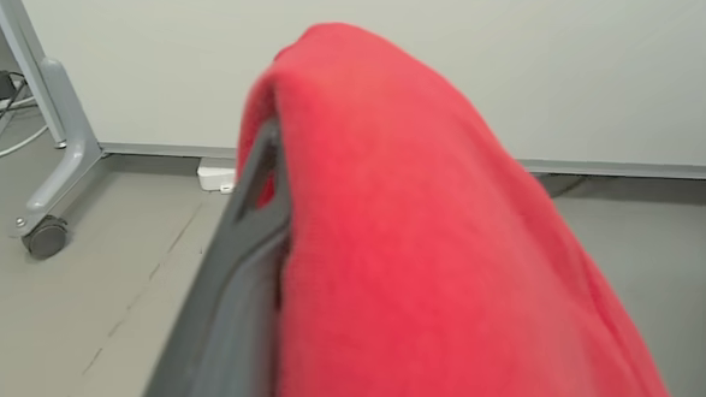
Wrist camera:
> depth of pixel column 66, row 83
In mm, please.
Roughly 877 mm.
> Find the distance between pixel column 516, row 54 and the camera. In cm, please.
It's roughly 67.7 cm from the lens.
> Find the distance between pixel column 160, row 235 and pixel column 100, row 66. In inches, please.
It comes to 10.6 in.
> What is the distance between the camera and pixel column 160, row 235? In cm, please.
Around 87.9 cm.
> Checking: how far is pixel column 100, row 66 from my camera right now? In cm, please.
It's about 84.3 cm away.
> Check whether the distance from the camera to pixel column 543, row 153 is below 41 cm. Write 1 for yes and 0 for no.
0
